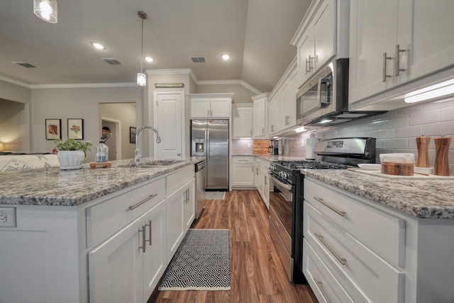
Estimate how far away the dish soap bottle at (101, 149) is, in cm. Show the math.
Edges: (101, 139), (101, 162)
Real size ≈ 18.3 cm
Apparent size = 162 - 139 = 23 px
Focal length ≈ 180 px
Distance from the camera = focal length × real size / apparent size = 180 × 18.3 / 23 = 143.2 cm
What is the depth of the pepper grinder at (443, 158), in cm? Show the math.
Edges: (442, 136), (442, 176)
Real size ≈ 20.3 cm
Apparent size = 176 - 136 = 40 px
Distance from the camera = focal length × real size / apparent size = 180 × 20.3 / 40 = 91.3 cm
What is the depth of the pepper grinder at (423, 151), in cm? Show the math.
Edges: (423, 136), (423, 167)
Real size ≈ 17.8 cm
Apparent size = 167 - 136 = 31 px
Distance from the camera = focal length × real size / apparent size = 180 × 17.8 / 31 = 103.4 cm
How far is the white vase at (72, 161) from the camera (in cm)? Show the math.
Edges: (57, 158), (84, 158)
Real size ≈ 18.9 cm
Apparent size = 84 - 57 = 27 px
Distance from the camera = focal length × real size / apparent size = 180 × 18.9 / 27 = 126.0 cm
